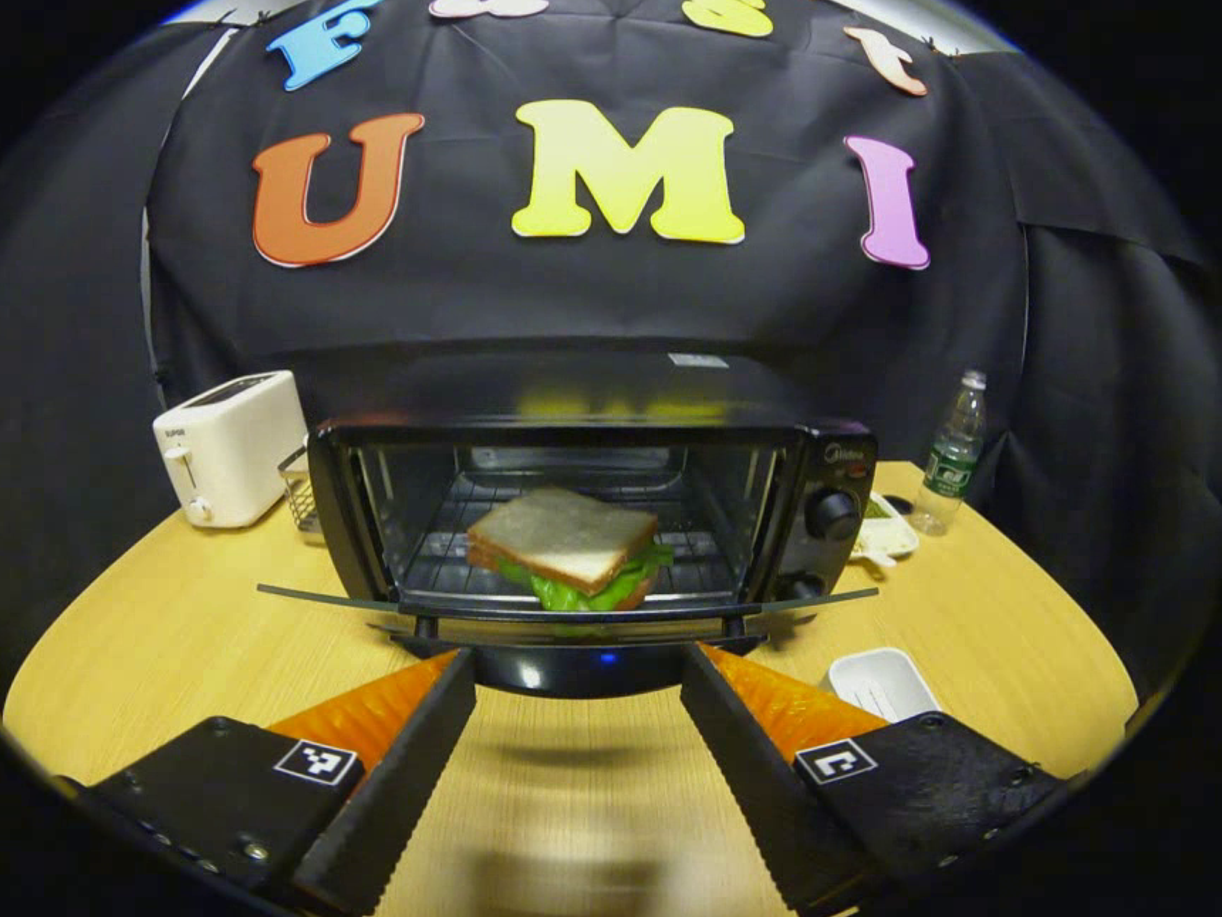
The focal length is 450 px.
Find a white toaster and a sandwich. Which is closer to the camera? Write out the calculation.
White toaster: at (226, 437), depth ≈ 37.1 cm
Sandwich: at (567, 543), depth ≈ 28.2 cm
Compare the depths: 28.2 < 37.1
Closer to the camera: sandwich
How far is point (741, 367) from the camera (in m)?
0.367
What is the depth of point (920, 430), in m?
0.678
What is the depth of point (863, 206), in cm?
51.1
